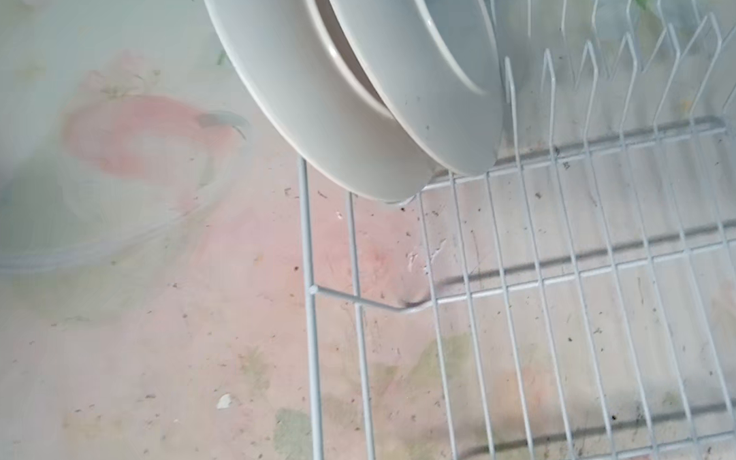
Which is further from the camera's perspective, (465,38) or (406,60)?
(465,38)

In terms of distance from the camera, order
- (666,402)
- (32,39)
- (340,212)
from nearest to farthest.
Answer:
(666,402) < (340,212) < (32,39)

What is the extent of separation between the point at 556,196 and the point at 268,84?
21.6 centimetres

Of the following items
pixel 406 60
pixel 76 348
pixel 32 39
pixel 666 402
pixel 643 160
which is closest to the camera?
pixel 406 60

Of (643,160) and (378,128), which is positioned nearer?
(378,128)

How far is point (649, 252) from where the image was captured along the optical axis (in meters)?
0.294

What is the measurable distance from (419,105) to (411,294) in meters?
0.158

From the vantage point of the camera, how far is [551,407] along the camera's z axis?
0.972 ft

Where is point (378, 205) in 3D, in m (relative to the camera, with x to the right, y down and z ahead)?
(0.013, -0.018, 0.386)

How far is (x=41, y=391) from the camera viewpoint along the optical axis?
0.443m

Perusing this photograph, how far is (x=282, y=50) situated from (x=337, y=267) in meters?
0.177

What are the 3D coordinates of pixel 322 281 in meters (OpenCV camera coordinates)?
(-0.032, 0.039, 0.385)

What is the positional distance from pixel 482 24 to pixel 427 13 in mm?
85

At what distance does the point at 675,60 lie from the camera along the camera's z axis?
13.01 inches

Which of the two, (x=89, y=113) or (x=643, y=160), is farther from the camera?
(x=89, y=113)

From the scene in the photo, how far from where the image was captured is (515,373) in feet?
1.019

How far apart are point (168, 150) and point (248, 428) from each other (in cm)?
24.5

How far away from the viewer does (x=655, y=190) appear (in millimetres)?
310

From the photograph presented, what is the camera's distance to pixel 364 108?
26.8 cm

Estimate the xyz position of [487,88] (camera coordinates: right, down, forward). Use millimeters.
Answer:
(76, -82, 280)

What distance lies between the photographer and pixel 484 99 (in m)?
0.278

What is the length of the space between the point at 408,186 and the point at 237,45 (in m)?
0.120

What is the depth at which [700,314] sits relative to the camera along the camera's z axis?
0.276 metres
